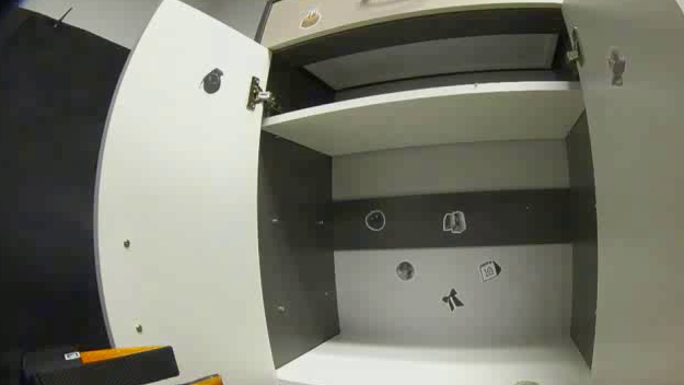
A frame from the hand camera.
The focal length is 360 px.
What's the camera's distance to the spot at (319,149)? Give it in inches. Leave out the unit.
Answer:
29.2
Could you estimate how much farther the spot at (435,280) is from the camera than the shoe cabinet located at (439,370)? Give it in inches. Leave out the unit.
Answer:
8.3
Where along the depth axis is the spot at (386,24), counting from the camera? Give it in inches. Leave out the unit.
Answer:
20.1
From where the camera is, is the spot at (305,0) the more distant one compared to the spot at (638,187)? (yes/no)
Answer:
Yes
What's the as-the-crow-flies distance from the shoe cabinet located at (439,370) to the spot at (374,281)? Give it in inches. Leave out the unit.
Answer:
11.6
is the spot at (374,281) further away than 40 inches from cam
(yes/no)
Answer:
No
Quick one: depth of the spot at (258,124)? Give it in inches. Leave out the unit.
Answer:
22.3
